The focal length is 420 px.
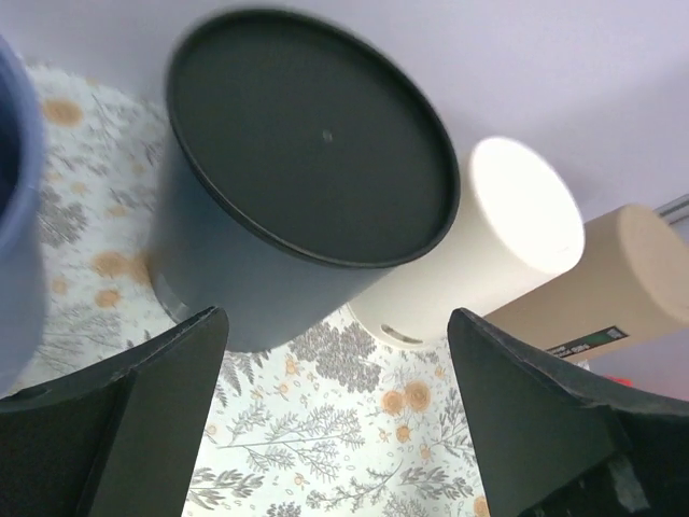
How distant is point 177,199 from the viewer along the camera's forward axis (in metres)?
0.295

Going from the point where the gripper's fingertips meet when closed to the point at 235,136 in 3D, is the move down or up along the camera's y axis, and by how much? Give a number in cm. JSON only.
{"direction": "up", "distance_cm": 10.3}

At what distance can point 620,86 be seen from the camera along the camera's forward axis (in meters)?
0.496

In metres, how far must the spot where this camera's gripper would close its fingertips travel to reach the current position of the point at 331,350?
0.386

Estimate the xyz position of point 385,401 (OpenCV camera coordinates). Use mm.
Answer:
(50, 173, 530)

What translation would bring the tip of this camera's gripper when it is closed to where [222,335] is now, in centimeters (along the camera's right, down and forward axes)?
(-4.0, 0.6, -0.4)

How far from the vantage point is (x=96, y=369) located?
8.9 cm

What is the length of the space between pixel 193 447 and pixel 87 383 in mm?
48

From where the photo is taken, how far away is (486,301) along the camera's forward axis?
44.5 cm

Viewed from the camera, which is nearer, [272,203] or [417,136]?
[272,203]

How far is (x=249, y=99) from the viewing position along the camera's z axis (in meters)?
0.293

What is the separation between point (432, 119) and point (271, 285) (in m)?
0.207

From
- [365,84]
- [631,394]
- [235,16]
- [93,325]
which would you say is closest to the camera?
[631,394]

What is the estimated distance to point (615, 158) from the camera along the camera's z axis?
604 millimetres

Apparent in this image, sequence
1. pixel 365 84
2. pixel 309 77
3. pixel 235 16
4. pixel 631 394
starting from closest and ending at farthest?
1. pixel 631 394
2. pixel 235 16
3. pixel 309 77
4. pixel 365 84

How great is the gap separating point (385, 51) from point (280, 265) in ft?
1.053

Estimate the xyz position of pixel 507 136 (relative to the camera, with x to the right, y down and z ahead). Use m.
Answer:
(0.223, -0.178, 0.577)

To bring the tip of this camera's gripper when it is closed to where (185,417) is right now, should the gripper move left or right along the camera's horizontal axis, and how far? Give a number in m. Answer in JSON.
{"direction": "left", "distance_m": 0.039}

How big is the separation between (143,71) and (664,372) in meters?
0.880

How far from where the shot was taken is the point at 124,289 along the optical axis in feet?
1.454

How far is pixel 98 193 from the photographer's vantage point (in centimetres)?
47.0

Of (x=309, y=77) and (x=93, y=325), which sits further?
(x=93, y=325)

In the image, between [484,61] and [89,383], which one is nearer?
[89,383]

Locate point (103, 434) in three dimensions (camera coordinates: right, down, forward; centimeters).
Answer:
(-4.3, 3.0, 7.4)

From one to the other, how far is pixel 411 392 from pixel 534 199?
288 mm

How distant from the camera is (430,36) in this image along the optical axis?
0.451m

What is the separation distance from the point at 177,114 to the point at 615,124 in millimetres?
552
